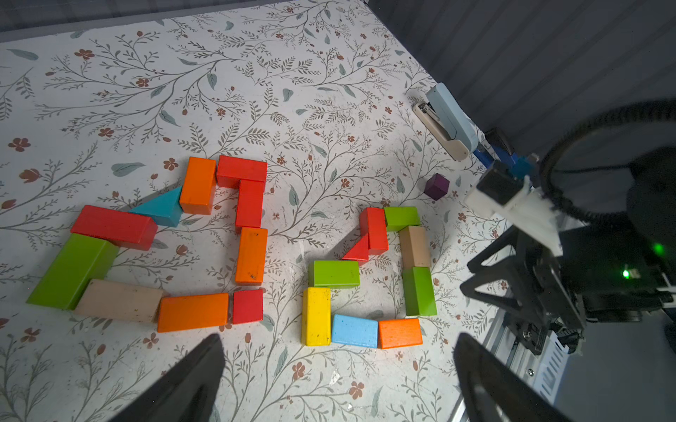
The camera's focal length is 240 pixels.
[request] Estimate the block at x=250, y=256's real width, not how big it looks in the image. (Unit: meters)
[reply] 0.029
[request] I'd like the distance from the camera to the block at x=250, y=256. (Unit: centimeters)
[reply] 26.8
